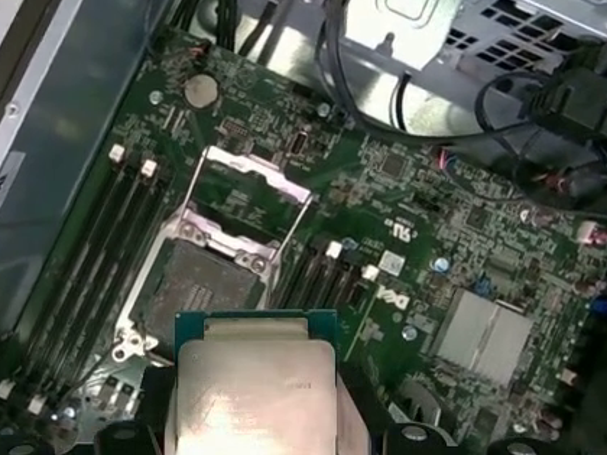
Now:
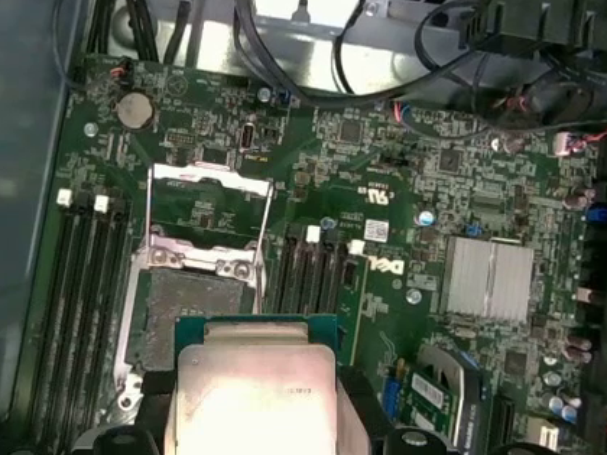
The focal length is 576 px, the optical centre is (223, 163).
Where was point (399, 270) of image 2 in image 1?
[402, 305]
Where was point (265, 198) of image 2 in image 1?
[300, 205]
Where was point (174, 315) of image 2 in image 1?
[185, 287]
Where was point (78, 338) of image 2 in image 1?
[93, 284]
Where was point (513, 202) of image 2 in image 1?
[526, 273]
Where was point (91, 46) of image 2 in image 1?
[175, 21]
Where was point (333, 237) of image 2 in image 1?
[351, 258]
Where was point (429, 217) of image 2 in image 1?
[444, 264]
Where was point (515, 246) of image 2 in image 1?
[516, 313]
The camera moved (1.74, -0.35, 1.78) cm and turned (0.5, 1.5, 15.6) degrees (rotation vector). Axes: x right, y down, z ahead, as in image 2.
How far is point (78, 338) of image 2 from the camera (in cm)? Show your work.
Match in image 1: (93, 284)
Lens distortion: small
Corrected for the turn = (93, 284) rotated by (-0.5, -1.5, -15.6) degrees = (115, 323)
Disparity in x = 115 - 78 = 37 px
Pixels from centre = 115 - 223 = -108 px
Depth = (focal length · move right - pixels from centre · move ahead) / disparity = (576 · 1.74 - (-108) · 1.78) / 37 = (1002.24 - (-192.24)) / 37 = 1194.48 / 37 = 32.3 cm
